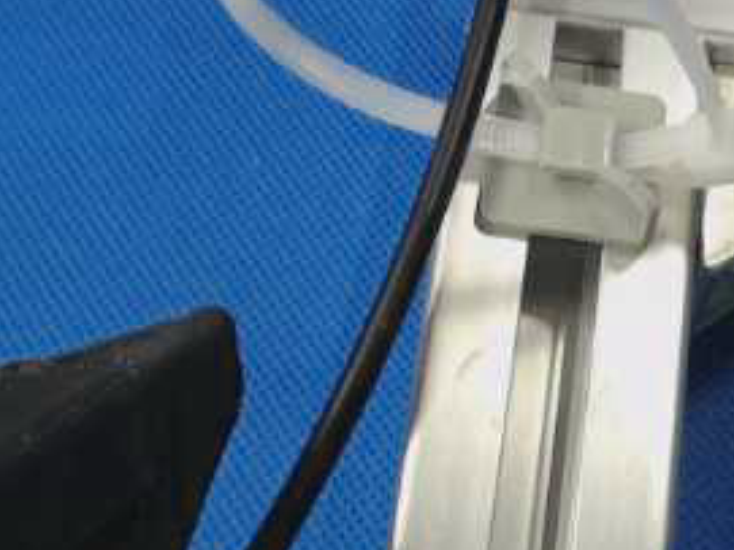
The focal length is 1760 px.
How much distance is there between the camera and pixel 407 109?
180mm

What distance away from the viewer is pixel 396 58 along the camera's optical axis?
220mm

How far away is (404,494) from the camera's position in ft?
0.569

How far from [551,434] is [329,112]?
0.189 ft

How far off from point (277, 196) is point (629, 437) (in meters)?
0.060

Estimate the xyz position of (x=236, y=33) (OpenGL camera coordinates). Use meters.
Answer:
(-0.016, 0.030, -0.224)

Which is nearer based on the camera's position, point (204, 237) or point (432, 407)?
point (432, 407)

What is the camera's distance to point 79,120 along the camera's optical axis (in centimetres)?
21.9

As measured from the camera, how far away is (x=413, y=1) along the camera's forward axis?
0.224 metres

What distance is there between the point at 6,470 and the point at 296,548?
0.093m

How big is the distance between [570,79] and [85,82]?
2.46 inches

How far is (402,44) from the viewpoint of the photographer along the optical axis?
22.1 centimetres

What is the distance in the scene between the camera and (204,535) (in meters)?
0.194

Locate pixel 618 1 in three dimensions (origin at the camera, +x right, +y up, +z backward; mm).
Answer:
(28, 30, -194)

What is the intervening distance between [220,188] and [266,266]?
0.040 feet

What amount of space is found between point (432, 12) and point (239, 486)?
66 mm

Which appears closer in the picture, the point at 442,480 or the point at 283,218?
the point at 442,480

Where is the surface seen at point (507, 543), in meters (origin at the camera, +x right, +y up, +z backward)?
(0.014, -0.026, -0.173)

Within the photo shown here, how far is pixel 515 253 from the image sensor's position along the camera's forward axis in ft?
0.597

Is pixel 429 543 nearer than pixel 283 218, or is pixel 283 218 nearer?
pixel 429 543

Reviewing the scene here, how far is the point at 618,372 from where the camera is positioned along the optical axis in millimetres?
175
